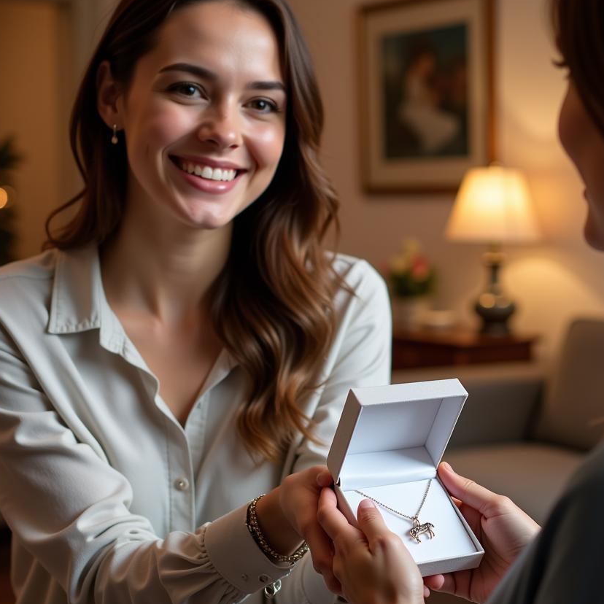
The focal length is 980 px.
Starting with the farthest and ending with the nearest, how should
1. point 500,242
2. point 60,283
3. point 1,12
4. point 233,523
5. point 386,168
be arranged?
point 1,12, point 386,168, point 500,242, point 60,283, point 233,523

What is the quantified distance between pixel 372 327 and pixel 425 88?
347 cm

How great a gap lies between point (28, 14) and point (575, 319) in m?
5.41

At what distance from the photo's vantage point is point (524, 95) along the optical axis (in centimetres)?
440

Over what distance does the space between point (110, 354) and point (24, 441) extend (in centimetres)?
21

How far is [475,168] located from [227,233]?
3116 mm

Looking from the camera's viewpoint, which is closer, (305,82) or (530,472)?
(305,82)

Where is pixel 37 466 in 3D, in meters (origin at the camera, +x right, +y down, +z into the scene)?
(-0.38, 0.23, 1.41)

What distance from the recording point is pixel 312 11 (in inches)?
219

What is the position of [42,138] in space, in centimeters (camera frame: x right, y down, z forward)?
(-202, -127, 773)

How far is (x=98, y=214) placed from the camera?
1.65 meters

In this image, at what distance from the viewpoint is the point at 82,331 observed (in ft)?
5.06

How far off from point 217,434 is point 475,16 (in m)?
3.53

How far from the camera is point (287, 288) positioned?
1.67 metres

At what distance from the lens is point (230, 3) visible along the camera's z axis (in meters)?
1.55

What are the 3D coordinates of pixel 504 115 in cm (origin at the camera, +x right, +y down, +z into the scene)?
(93, -86, 451)

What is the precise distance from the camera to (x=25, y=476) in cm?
142

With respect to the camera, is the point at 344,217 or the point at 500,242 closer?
the point at 500,242

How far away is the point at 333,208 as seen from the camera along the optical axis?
5.78 ft

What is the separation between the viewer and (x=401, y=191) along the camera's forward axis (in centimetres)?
505

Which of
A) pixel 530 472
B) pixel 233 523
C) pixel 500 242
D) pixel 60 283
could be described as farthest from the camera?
pixel 500 242

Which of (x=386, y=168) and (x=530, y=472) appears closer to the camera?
(x=530, y=472)

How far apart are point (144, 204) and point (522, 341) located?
2971 mm
